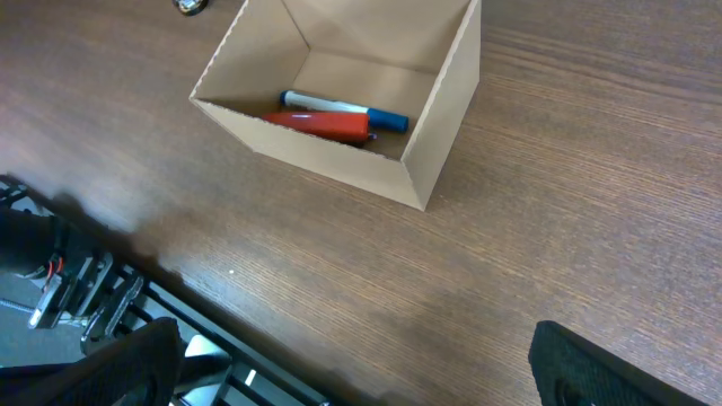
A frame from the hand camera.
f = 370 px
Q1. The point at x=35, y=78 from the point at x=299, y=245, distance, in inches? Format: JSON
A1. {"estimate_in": 21}

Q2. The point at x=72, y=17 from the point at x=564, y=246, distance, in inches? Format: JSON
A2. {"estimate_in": 29}

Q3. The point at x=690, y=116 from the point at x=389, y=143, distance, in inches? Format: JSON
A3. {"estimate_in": 9}

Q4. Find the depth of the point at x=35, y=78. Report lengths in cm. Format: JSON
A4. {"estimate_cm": 55}

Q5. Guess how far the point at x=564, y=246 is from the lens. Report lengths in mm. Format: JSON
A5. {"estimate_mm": 275}

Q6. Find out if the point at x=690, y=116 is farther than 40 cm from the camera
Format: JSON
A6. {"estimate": false}

